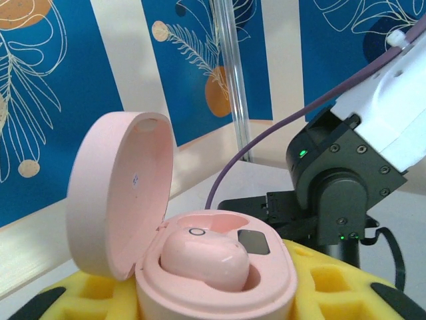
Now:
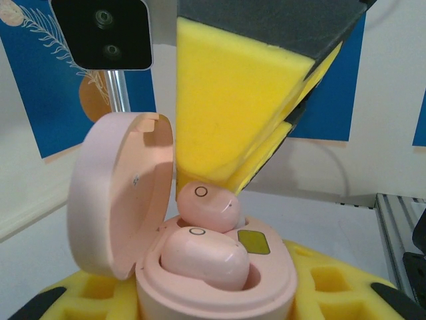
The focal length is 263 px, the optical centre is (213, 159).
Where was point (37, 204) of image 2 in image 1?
[173, 184]
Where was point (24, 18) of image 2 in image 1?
[169, 33]
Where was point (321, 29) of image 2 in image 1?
out of view
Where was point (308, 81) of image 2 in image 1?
moved
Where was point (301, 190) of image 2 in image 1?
out of view
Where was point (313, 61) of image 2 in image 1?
moved
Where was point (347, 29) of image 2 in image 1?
moved
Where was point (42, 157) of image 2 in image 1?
[178, 145]
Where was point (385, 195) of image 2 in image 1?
out of view
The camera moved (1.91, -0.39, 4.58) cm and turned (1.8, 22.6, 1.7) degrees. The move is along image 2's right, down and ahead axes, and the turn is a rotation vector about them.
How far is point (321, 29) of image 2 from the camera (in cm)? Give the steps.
Same point in image 1: out of view, so can't triangulate
Estimated depth ~ 6.6 cm
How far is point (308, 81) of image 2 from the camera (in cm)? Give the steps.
Same point in image 1: it moved, so can't triangulate
Estimated depth ~ 7.1 cm
